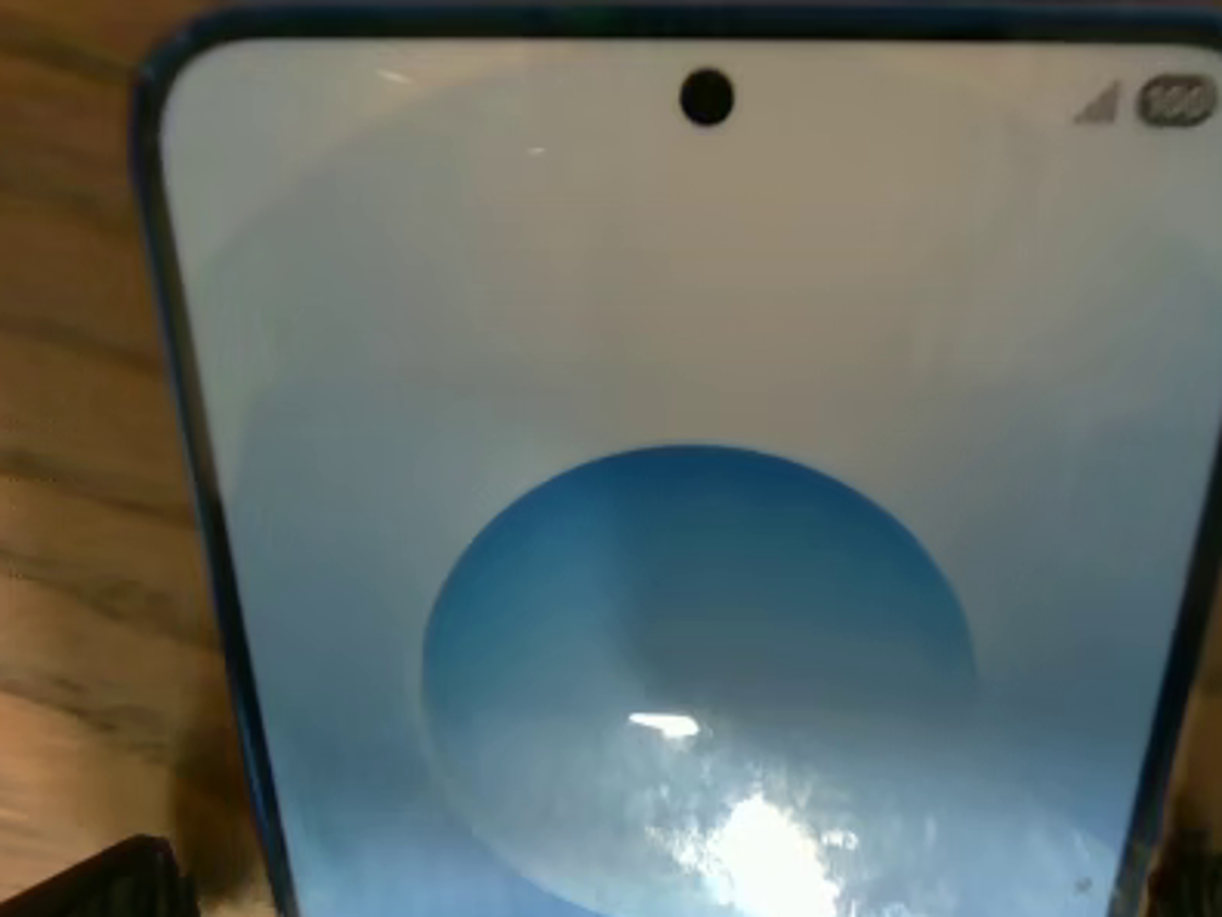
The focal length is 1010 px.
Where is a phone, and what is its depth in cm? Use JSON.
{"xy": [720, 322], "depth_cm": 7.0}
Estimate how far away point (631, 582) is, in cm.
7.8
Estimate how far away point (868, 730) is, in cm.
8.2
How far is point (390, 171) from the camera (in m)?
0.068
